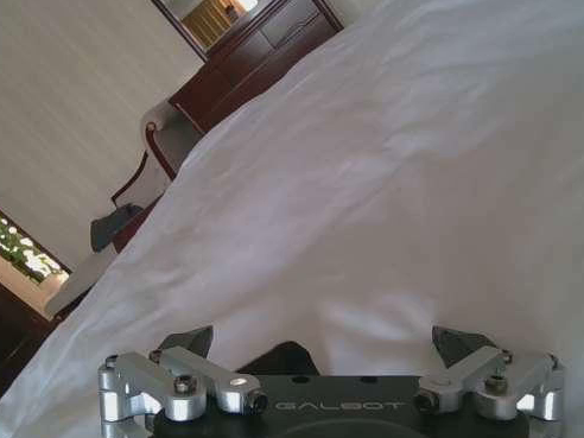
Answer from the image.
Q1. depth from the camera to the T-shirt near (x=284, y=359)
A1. 0.22 m

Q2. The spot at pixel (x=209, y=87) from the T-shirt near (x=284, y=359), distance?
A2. 2.98 m

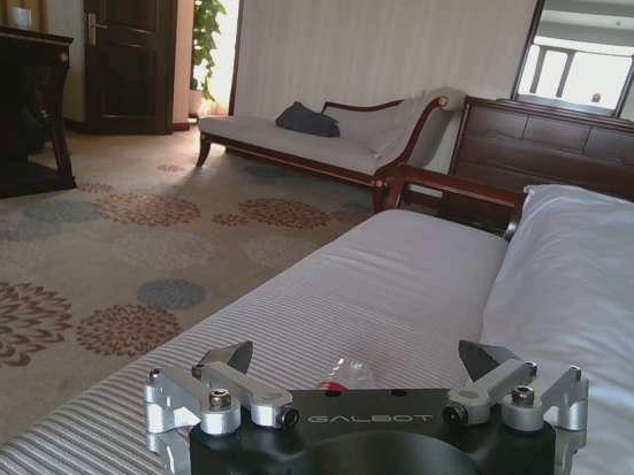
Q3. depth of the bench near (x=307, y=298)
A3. 0.87 m

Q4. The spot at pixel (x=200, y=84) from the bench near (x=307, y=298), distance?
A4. 4.97 m

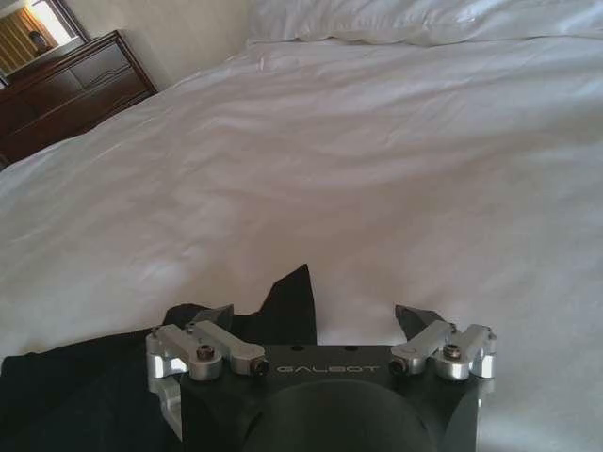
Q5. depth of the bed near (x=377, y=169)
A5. 0.37 m

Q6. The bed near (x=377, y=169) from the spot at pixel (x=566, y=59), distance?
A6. 0.21 m

